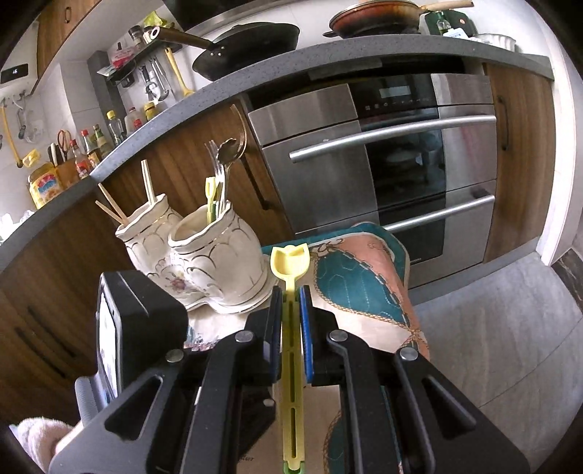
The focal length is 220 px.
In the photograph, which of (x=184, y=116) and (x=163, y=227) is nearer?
(x=163, y=227)

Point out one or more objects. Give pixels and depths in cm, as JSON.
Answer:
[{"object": "yellow-green plastic utensil", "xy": [290, 260], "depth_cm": 14.3}, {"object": "grey counter", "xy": [255, 80], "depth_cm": 31.9}, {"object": "steel oven", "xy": [400, 163], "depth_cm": 42.2}]

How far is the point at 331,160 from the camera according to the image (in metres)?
0.428

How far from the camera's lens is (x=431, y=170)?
16.61 inches

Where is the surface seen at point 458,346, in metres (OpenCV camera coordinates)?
(0.537, 0.341, 0.494)

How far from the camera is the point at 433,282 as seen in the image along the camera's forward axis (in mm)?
615

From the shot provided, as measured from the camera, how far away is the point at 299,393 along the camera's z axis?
89 mm

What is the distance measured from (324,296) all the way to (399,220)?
372 mm

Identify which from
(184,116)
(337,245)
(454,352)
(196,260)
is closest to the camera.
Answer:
(196,260)

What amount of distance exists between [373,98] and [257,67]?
0.740ft

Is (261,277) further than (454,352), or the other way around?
(454,352)

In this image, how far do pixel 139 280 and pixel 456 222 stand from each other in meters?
0.665

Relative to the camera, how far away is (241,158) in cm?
41.3

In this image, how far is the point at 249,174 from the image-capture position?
438mm

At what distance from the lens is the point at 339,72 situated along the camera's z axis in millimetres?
410

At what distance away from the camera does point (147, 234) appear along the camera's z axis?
21.7 cm

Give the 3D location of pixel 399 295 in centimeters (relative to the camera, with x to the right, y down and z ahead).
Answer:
(11.6, 5.8, 20.8)

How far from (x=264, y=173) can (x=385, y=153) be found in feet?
0.843
